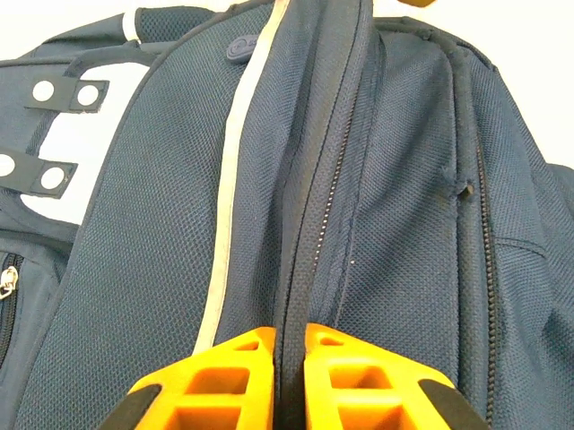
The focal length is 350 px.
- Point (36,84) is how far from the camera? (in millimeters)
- Approx. 235 mm.
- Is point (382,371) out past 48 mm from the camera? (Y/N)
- Y.
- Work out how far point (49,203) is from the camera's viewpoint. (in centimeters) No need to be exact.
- Approx. 20 cm.
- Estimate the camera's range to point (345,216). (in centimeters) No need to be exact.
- Approx. 11 cm.
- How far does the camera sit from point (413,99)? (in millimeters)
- Approx. 130 mm.
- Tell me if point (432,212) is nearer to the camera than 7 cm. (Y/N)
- N.
